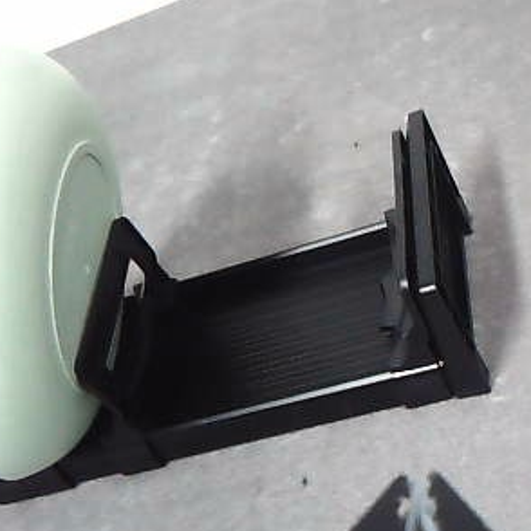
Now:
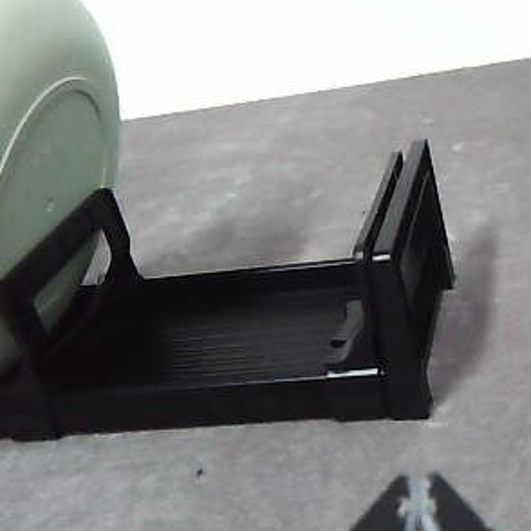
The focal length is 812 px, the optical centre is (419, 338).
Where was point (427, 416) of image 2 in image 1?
[488, 389]
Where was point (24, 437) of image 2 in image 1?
[133, 471]
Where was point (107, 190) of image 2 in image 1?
[122, 219]
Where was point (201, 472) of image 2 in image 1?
[306, 481]
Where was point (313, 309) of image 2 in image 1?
[347, 284]
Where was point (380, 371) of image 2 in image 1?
[439, 365]
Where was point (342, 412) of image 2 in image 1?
[410, 398]
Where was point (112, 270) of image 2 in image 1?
[146, 284]
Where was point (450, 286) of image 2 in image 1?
[469, 230]
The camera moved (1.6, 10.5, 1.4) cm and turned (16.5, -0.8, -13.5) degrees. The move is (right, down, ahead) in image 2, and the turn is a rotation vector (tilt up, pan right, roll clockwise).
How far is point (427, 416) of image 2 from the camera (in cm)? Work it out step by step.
Match in image 1: (488, 389)
Lens distortion: small
With the camera's turn undone = (488, 389) rotated by (-16.5, 0.8, 13.5) degrees = (461, 651)
Disparity in y = 651 - 416 = 235 px
Pixels from centre = 651 - 338 = 313 px
Depth = (focal length * move down - pixels from centre * move ahead) / disparity = (812 * 10.5 - 313 * 1.4) / 235 = (8526 - 438.2) / 235 = 8087.8 / 235 = 34.4 cm
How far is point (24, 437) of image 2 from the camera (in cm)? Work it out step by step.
Match in image 1: (133, 471)
Lens distortion: small
With the camera's turn undone = (133, 471) rotated by (-16.5, 0.8, 13.5) degrees = (69, 648)
Disparity in y = 648 - 437 = 211 px
Pixels from centre = 648 - 338 = 310 px
Depth = (focal length * move down - pixels from centre * move ahead) / disparity = (812 * 10.5 - 310 * 1.4) / 211 = (8526 - 434) / 211 = 8092 / 211 = 38.4 cm
